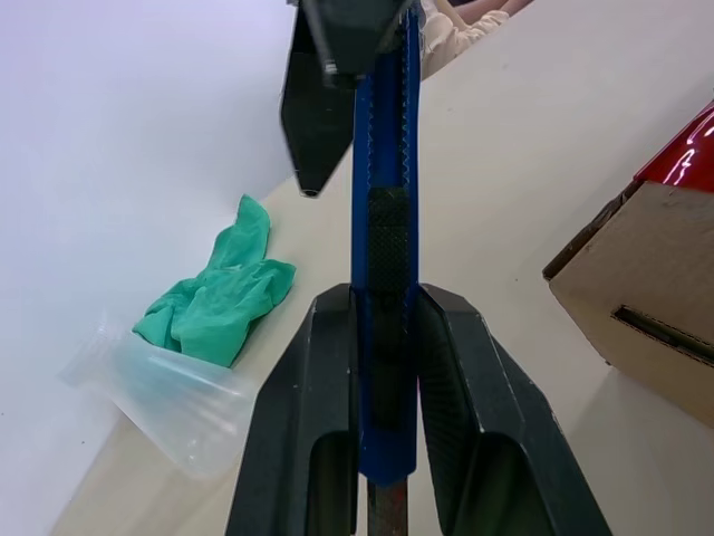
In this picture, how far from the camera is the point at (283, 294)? 46.2 cm, roughly.
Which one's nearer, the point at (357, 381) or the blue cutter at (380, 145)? The point at (357, 381), it seems.
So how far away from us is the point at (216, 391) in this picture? The camera is 34.2 cm from the point at (216, 391).
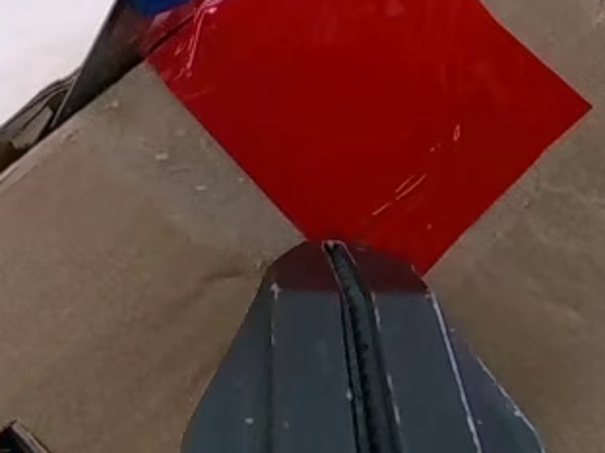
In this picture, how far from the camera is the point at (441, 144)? 10.9 cm, roughly.
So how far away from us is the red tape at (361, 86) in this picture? The camera is 11.1 cm from the red tape at (361, 86).
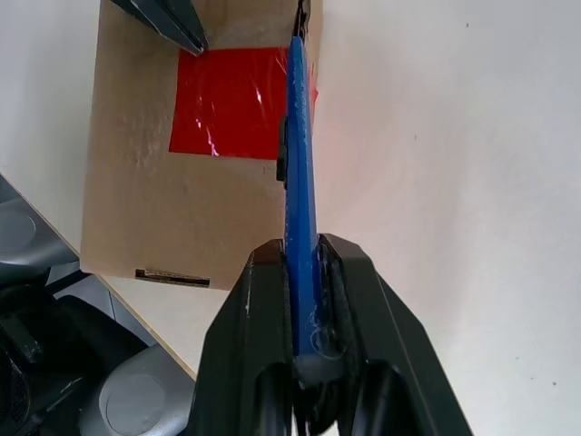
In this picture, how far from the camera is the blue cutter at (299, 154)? 9.7 cm, roughly.
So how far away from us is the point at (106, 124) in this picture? The camera is 14.6 cm from the point at (106, 124).
